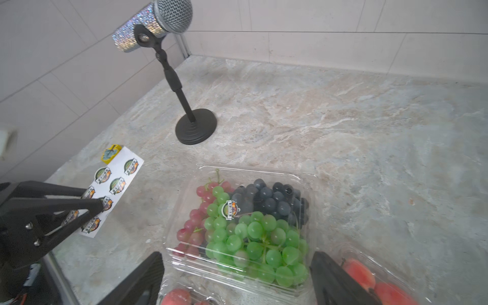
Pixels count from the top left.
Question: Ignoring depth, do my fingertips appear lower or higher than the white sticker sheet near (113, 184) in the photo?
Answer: In the photo, the fingertips appear lower than the white sticker sheet near (113, 184).

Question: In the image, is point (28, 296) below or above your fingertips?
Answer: Point (28, 296) appears below the fingertips in the image.

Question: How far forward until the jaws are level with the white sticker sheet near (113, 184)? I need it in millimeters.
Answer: 127mm more.

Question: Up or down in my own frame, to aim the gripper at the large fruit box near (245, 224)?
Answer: It's down.

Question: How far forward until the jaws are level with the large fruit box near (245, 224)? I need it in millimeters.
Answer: 104mm more.

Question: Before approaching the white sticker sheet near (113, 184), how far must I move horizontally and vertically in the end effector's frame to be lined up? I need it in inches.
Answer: Go 6.5in to the left and 1.5in down.

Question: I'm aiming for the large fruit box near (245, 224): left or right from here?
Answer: From what I can see, right.

